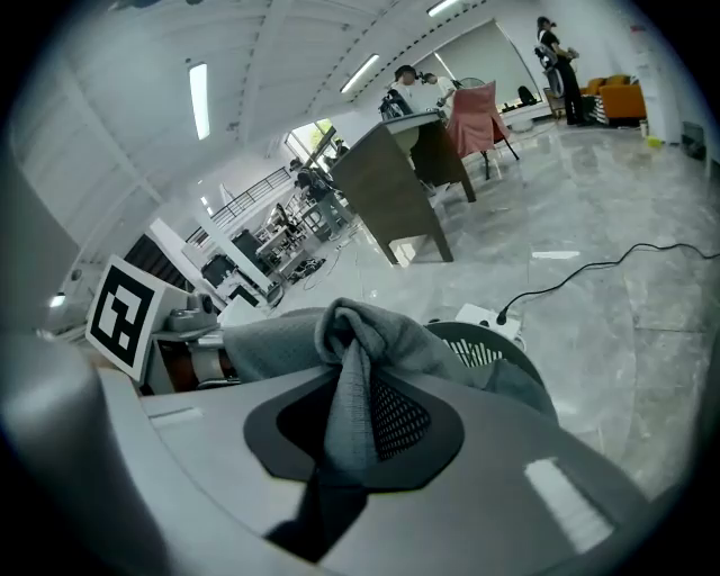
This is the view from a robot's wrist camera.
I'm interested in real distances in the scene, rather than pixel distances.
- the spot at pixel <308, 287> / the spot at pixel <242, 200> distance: 770 cm
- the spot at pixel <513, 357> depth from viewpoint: 21 cm
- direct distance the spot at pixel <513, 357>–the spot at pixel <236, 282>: 294 cm
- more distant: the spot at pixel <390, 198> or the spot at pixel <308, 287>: the spot at pixel <308, 287>
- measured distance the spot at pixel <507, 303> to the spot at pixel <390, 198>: 68 cm
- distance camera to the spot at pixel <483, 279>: 64 cm
